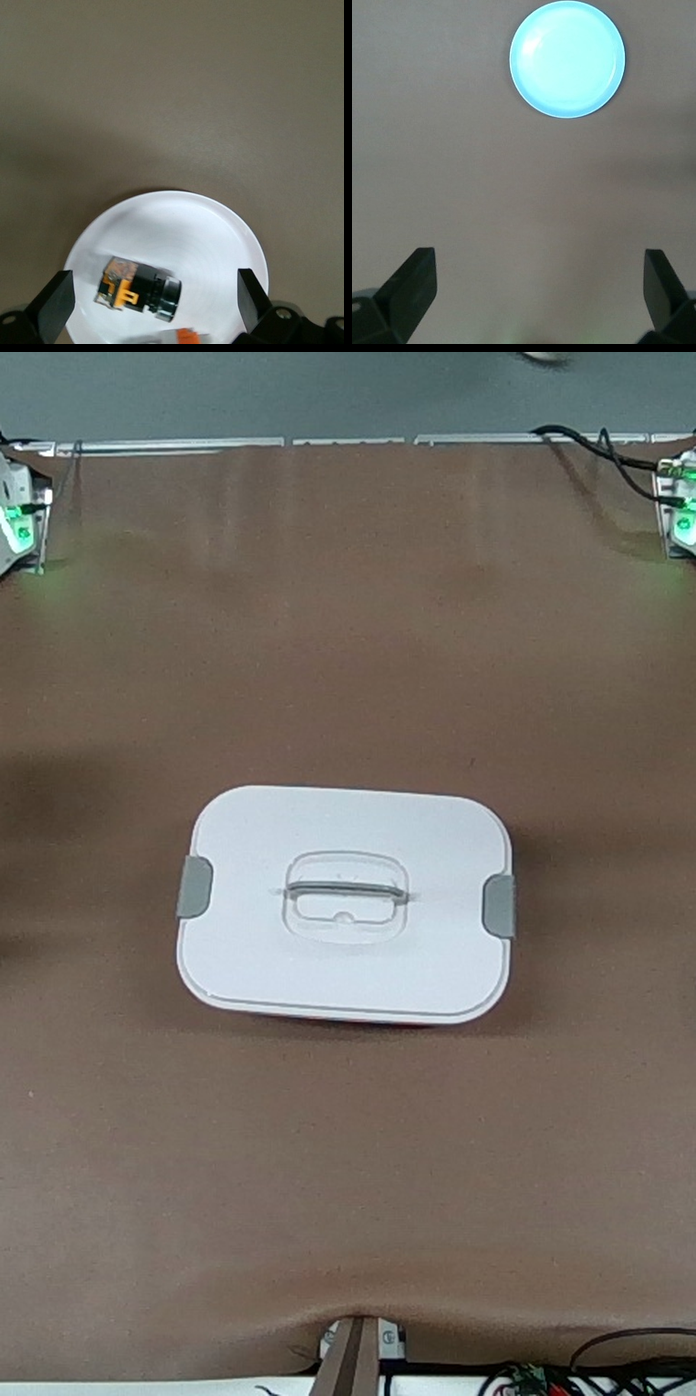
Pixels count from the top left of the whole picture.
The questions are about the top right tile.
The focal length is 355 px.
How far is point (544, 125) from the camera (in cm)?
60.6
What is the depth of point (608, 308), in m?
0.664
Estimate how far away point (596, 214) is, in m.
0.631
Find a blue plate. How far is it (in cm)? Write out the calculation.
Position in the image: (566, 59)
Edges: (567, 1), (567, 118)
Size in the image = 118 − 1 = 117 px
True size ≈ 18.5 cm
Depth = focal length × true size / size in the image = 355 × 18.5 / 117 = 56.1 cm
